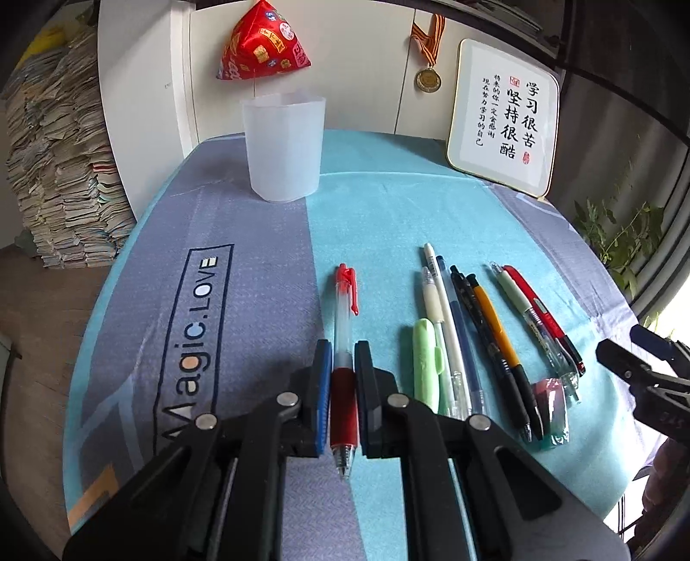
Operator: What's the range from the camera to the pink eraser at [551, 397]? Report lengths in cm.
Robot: Around 11.9 cm.
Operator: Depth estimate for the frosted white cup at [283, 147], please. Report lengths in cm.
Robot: I'd estimate 19.5 cm.
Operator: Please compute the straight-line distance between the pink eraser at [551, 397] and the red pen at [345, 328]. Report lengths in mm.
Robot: roughly 141 mm
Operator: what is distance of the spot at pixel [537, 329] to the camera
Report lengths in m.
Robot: About 0.159 m.
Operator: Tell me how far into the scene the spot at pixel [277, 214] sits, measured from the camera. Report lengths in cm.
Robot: Somewhere near 22.4 cm.
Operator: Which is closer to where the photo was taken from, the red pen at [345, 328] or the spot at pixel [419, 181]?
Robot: Closer: the red pen at [345, 328]
